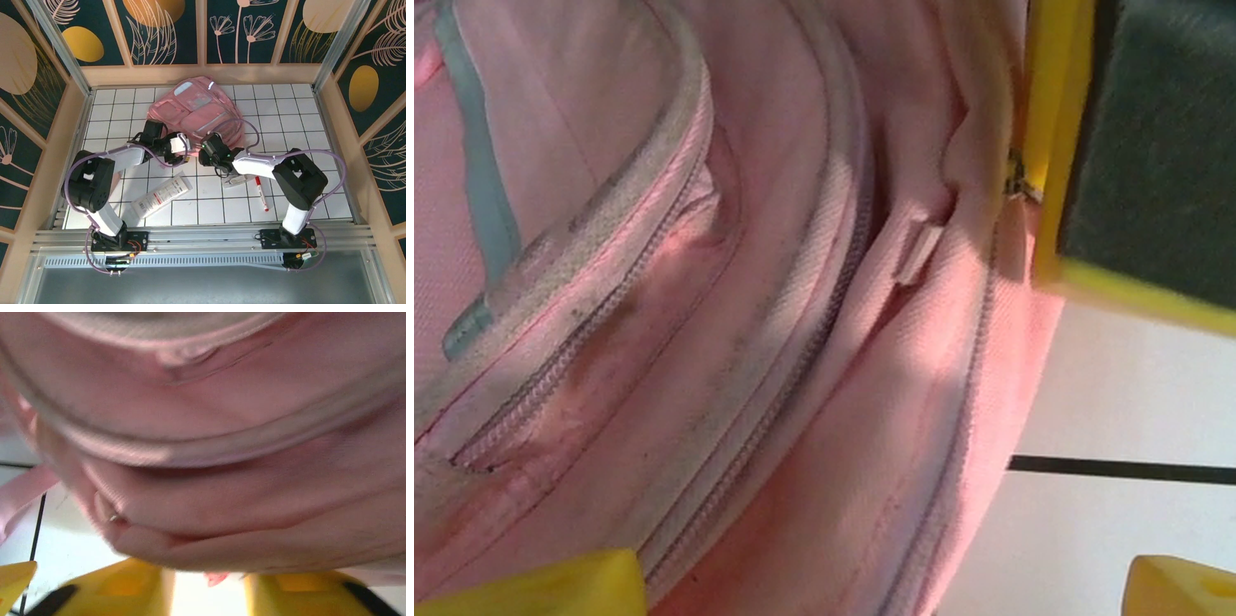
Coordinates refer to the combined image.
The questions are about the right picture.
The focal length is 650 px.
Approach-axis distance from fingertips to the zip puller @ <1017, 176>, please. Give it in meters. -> Roughly 0.041m ahead of the tips.
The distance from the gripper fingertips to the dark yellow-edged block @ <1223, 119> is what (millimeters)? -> I estimate 73mm.
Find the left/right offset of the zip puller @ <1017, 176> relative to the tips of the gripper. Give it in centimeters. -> Just about 2.2cm to the right.
